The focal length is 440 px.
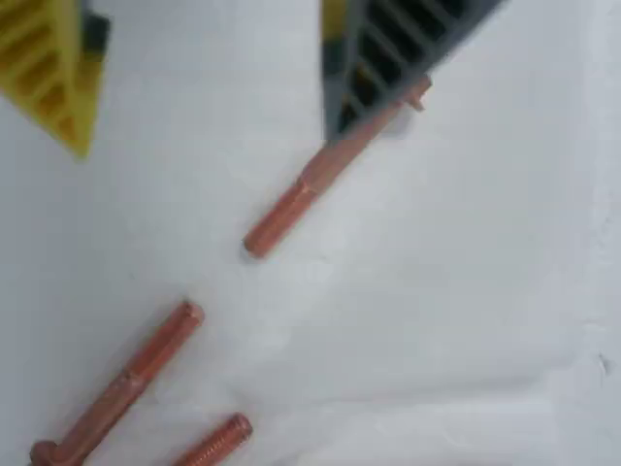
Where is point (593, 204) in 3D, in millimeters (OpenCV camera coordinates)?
(183, -14, 277)

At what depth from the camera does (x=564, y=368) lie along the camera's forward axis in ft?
0.831

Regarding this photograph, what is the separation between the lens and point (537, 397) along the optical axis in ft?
0.821

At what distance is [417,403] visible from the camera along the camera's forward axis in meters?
0.256

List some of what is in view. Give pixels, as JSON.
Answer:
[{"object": "bare copper-coloured metal bolt", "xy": [320, 175]}]

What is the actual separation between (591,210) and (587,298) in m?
0.056

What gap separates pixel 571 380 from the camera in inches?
9.87

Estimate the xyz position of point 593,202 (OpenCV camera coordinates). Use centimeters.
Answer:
(18.3, -1.6, 27.7)

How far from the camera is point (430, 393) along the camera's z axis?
257 millimetres

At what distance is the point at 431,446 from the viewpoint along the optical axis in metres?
0.248

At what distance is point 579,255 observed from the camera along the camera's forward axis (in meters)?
0.269

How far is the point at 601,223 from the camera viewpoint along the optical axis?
0.273 m
